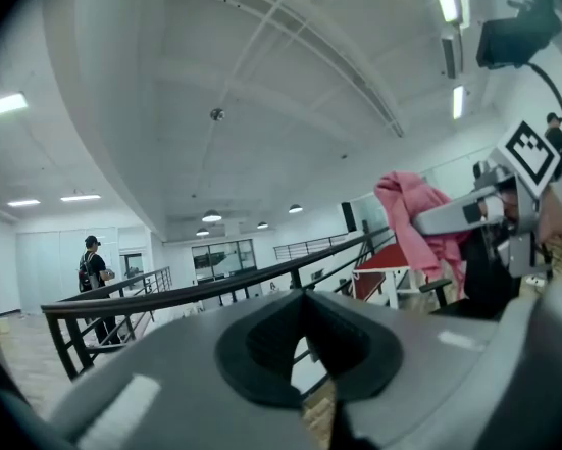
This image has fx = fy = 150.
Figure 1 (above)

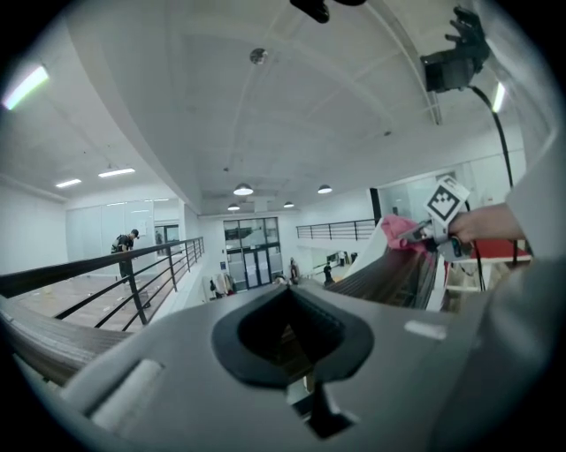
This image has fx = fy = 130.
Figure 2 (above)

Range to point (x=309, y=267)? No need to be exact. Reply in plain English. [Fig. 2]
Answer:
Estimated at 8.7 metres.
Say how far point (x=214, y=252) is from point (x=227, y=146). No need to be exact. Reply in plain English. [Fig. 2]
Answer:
About 5.2 metres apart.
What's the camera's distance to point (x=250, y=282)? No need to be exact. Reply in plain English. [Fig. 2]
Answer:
About 7.2 metres.
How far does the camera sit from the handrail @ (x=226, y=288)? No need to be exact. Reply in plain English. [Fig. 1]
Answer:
It's 0.8 metres away.
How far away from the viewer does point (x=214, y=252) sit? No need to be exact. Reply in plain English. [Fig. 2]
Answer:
It's about 6.3 metres away.
